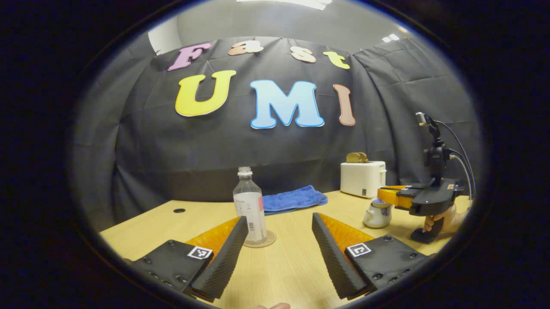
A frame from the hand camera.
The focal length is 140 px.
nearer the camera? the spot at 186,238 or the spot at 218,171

the spot at 186,238

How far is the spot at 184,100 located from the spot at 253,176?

around 546 mm

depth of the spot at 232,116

around 568 mm

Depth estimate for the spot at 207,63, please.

around 528 mm

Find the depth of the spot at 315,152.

around 649 mm

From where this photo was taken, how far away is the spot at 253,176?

around 589 mm

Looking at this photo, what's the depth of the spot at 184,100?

around 513 mm

